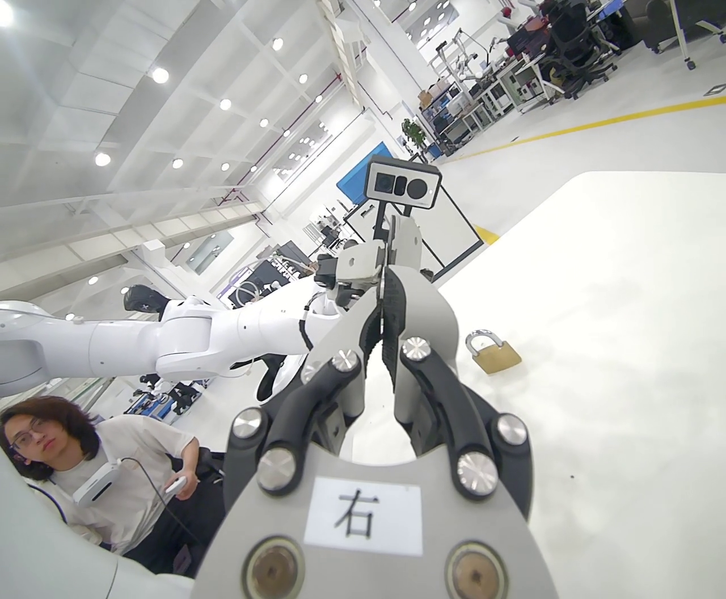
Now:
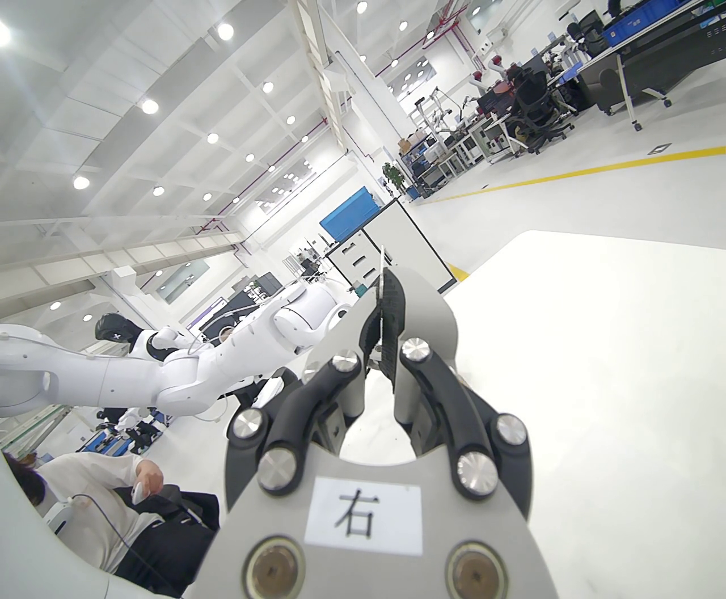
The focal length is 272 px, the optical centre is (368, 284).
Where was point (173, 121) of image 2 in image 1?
[185, 89]
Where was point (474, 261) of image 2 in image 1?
[504, 221]
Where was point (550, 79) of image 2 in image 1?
[589, 13]
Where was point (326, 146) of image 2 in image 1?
[341, 105]
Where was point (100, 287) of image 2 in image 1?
[132, 261]
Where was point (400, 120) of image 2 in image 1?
[420, 70]
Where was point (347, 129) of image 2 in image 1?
[363, 84]
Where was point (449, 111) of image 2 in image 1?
[474, 56]
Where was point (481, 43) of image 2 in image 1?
out of view
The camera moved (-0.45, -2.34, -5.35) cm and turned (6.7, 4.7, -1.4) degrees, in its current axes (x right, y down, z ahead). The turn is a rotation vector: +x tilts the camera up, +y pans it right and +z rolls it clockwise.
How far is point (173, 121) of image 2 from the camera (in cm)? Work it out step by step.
Match in image 1: (185, 89)
Lens distortion: too large to triangulate
Depth by eye ≈ 329.5 cm
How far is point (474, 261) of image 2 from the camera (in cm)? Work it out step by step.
Match in image 1: (504, 221)
Lens distortion: small
Corrected for the turn = (504, 221) rotated by (-6.7, -4.7, 1.4) degrees = (476, 258)
Parallax in y = 258 − 261 = -3 px, too small to triangulate
Depth by eye ≈ 248.6 cm
